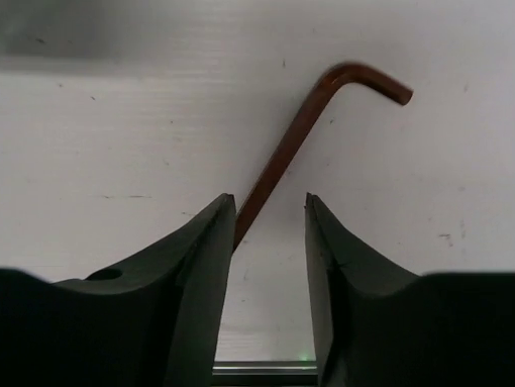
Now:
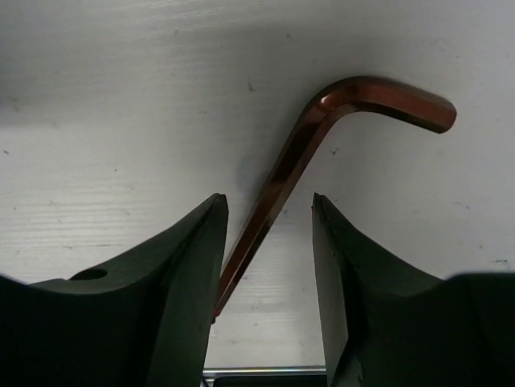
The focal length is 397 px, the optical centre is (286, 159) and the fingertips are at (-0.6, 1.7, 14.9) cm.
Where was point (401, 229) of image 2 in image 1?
[372, 196]
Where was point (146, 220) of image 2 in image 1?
[180, 173]
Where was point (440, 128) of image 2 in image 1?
[403, 101]
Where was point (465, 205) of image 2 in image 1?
[418, 177]
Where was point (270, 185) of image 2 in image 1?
[278, 152]
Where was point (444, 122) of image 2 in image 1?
[405, 97]
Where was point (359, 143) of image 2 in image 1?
[349, 113]
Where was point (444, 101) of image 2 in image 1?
[405, 82]
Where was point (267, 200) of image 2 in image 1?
[274, 166]
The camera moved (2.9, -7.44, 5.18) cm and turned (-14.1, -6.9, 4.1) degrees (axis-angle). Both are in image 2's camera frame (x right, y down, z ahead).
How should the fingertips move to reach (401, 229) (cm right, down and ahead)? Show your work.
Match in image 1: (372, 196)
Lens distortion: small
Corrected for the turn = (372, 196) rotated by (14.1, 6.9, -4.1) degrees = (424, 89)
Parallax in y = 89 - 229 = -140 px
Pixels from centre = 89 - 159 = -70 px
Depth = (focal length * move down - pixels from centre * move ahead) / parallax = (397 * (-7.44) - (-70) * 5.18) / (-140) = (-2953.68 - (-362.6)) / (-140) = -2591.08 / (-140) = 18.5 cm
Right of the camera = (x - centre x) * depth / focal length = (401 - 286) * 18.5 / 397 = 5.4 cm
Down from the camera = (y - centre y) * depth / focal length = (229 - 159) * 18.5 / 397 = 3.3 cm
Offset = (right, down, depth) - fingertips = (5.4, 3.3, 18.5) - (-0.6, 1.7, 14.9) = (6.0, 1.6, 3.6) cm
Between the fingers? no
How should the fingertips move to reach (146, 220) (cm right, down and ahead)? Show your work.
Match in image 1: (180, 173)
Lens distortion: small
Corrected for the turn = (180, 173) rotated by (14.1, 6.9, -4.1) degrees = (226, 81)
Parallax in y = 81 - 220 = -139 px
Pixels from centre = 81 - 159 = -78 px
Depth = (focal length * move down - pixels from centre * move ahead) / parallax = (397 * (-7.44) - (-78) * 5.18) / (-139) = (-2953.68 - (-404.04)) / (-139) = -2549.64 / (-139) = 18.3 cm
Right of the camera = (x - centre x) * depth / focal length = (146 - 286) * 18.3 / 397 = -6.5 cm
Down from the camera = (y - centre y) * depth / focal length = (220 - 159) * 18.3 / 397 = 2.8 cm
Offset = (right, down, depth) - fingertips = (-6.5, 2.8, 18.3) - (-0.6, 1.7, 14.9) = (-5.9, 1.1, 3.4) cm
Between the fingers? no
